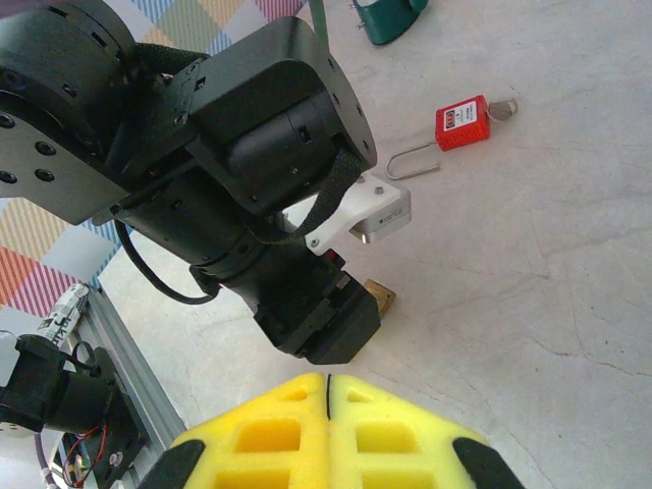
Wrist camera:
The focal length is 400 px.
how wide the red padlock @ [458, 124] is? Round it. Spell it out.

Five centimetres

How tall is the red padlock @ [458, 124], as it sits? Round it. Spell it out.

Two centimetres

